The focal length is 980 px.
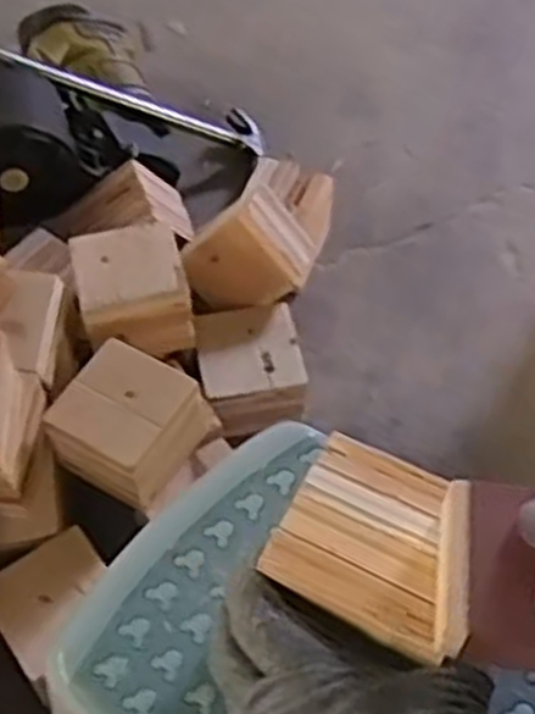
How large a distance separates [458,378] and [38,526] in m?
0.439

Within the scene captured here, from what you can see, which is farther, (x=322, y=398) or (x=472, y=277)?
(x=472, y=277)

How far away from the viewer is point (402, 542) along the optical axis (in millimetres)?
453

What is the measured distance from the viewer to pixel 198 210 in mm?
1127

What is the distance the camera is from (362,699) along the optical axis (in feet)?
1.333

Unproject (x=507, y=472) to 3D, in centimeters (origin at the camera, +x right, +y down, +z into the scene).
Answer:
(22.4, 10.8, 91.3)

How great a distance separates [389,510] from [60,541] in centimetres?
41.5

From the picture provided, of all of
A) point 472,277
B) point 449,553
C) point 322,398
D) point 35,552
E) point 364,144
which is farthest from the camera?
point 364,144

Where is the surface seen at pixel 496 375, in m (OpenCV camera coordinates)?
(0.231, 0.019, 0.989)

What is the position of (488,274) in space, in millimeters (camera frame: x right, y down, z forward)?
(241, -90, 1072)

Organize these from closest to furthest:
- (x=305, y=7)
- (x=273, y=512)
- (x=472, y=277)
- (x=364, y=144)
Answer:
(x=273, y=512) < (x=472, y=277) < (x=364, y=144) < (x=305, y=7)

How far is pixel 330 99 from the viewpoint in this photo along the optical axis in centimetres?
121.7

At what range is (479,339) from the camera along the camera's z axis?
1.021m

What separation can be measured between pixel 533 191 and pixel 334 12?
0.393 metres

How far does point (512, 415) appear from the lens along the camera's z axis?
957mm

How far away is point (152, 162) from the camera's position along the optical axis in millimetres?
1029

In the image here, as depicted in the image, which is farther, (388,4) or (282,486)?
(388,4)

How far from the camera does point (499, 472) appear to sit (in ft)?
2.989

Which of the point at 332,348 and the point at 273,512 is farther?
the point at 332,348

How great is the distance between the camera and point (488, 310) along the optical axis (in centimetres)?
104.5

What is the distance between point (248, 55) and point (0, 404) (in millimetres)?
709

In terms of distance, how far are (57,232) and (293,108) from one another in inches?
14.63

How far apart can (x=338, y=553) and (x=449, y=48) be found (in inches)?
40.54
